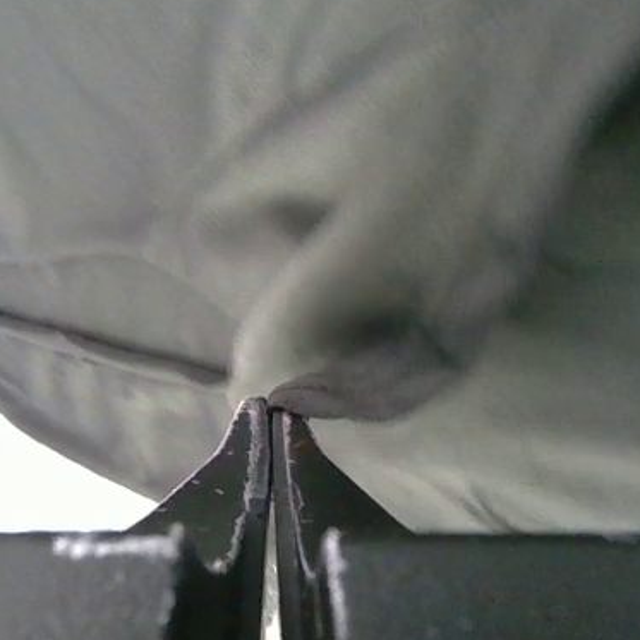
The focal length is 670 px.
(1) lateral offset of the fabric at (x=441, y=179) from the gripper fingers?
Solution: 3.2 cm right, more or less.
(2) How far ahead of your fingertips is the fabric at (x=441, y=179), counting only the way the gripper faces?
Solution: I'd say 2.0 cm.
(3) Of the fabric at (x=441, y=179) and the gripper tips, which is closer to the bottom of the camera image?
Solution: The gripper tips are nearer the bottom of the camera image than the fabric at (x=441, y=179).
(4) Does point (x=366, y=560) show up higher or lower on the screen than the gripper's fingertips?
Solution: In the image, point (x=366, y=560) appears lower than the gripper's fingertips.
